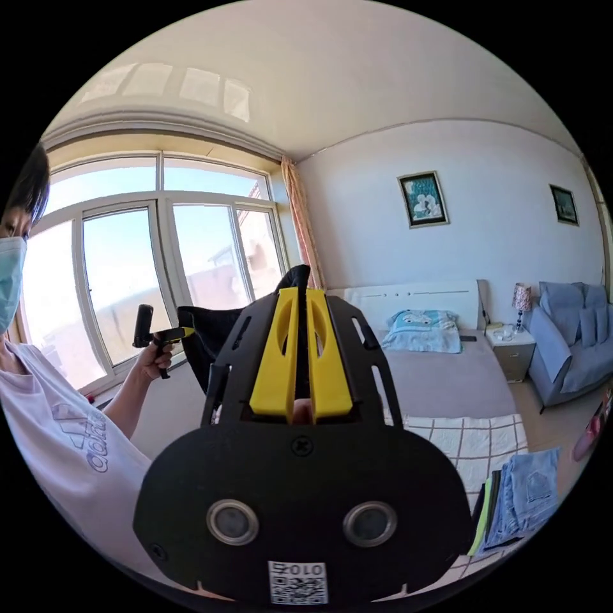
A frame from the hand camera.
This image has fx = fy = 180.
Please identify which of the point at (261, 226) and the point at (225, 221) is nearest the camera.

the point at (225, 221)

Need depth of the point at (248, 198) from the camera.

about 7.3 ft

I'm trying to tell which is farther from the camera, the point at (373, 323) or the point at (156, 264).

the point at (373, 323)

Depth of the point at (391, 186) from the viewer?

about 6.4 ft

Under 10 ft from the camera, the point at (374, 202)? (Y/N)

Y

